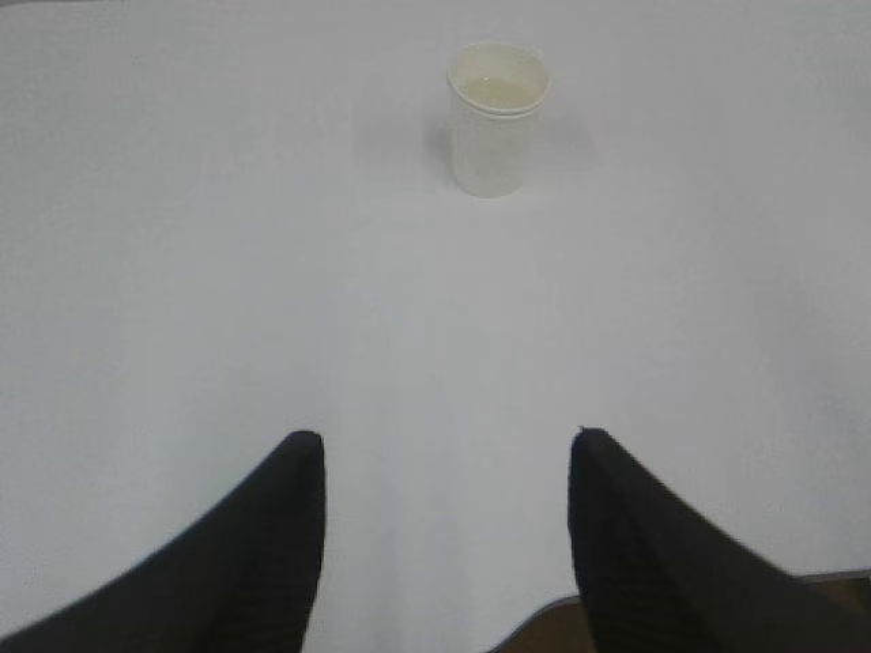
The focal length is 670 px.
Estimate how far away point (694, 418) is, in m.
0.392
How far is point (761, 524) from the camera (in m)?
0.355
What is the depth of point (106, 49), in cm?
60.8
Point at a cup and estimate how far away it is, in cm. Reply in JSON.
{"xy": [497, 80], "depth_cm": 47.5}
